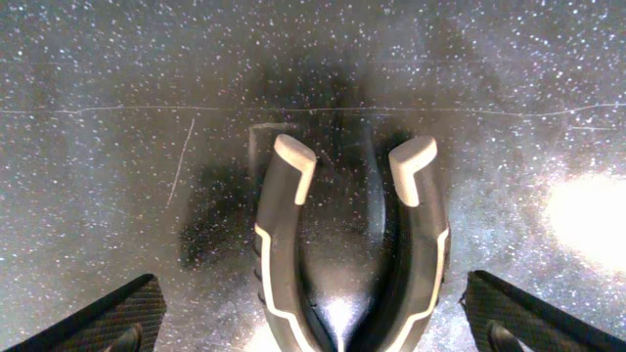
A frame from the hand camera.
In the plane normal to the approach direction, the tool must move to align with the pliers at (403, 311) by 0.030m to the right and 0.007m down.
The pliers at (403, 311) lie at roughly 0.099m from the camera.
